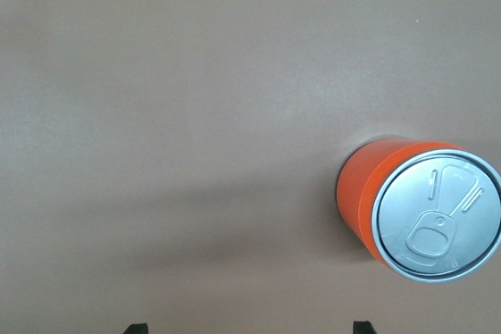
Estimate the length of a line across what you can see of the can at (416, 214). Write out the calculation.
Real size: about 16.5 cm
Edge pixels: (388, 265), (455, 144)
Size in pixels = sqrt((455 - 388)^2 + (265 - 144)^2) = 138 px
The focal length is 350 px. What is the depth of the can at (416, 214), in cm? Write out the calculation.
Distance = focal length * real size / size in pixels = 350 * 16.5 / 138 = 41.8 cm
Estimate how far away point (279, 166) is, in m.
0.614
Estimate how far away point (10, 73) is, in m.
0.590
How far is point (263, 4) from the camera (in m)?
0.558
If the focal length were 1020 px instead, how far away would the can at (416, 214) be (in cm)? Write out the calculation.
Distance = focal length * real size / size in pixels = 1020 * 16.5 / 138 = 122.0 cm
